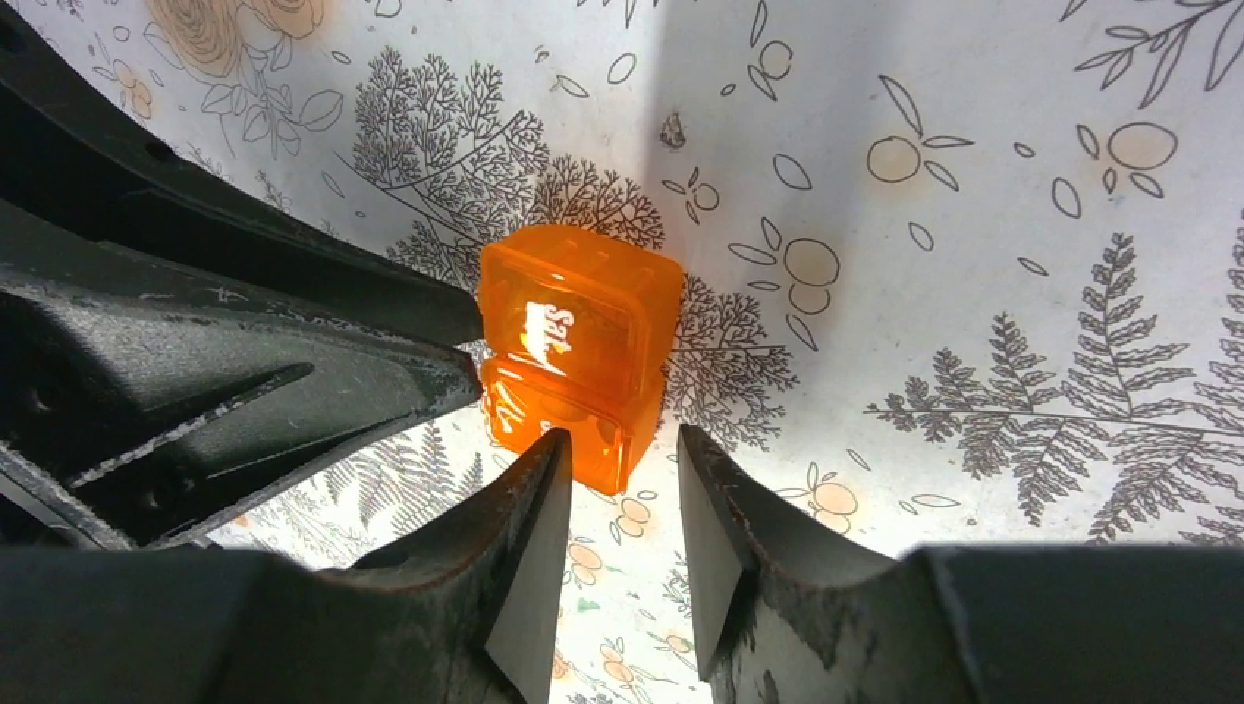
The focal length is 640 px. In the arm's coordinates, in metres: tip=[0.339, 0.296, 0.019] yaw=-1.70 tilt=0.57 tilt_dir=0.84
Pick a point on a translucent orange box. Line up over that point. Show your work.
Translucent orange box: pixel (581, 292)
Where the gripper would land: (624, 437)
Error right in the image ≈ -0.004 m
Error up in the image ≈ 0.041 m
Image right, in the arm's axes = (cos(yaw), sin(yaw)) = (cos(-1.70), sin(-1.70)) = (-0.129, -0.992)
Image up, in the arm's axes = (-sin(yaw), cos(yaw)) = (0.992, -0.129)
Move = error right × image right + error up × image up = -0.004 × (-0.129, -0.992) + 0.041 × (0.992, -0.129) = (0.041, -0.001) m
Target = tip + move = (0.339, 0.296) + (0.041, -0.001) = (0.380, 0.295) m
Length of the move = √(0.041² + (-0.001)²) = 0.041 m
Lined up already (within 0.02 m)? 0.041 ≥ 0.02, so no
